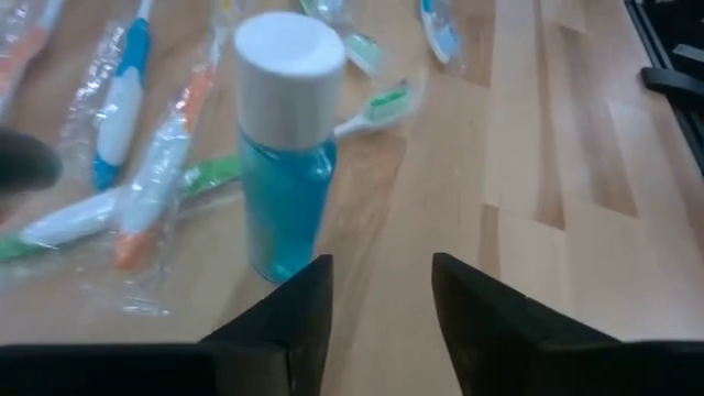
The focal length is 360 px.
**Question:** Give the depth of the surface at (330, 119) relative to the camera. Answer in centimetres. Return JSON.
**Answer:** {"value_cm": 7.8}

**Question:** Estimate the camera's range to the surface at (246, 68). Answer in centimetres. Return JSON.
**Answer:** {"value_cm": 6.6}

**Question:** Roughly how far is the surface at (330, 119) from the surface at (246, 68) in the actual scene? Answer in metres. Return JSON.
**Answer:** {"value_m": 0.020}

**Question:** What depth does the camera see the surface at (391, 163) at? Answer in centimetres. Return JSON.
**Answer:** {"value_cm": 17.9}

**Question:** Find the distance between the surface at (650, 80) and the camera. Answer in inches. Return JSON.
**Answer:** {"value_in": 10.8}

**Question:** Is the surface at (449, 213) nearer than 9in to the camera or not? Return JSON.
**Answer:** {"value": true}

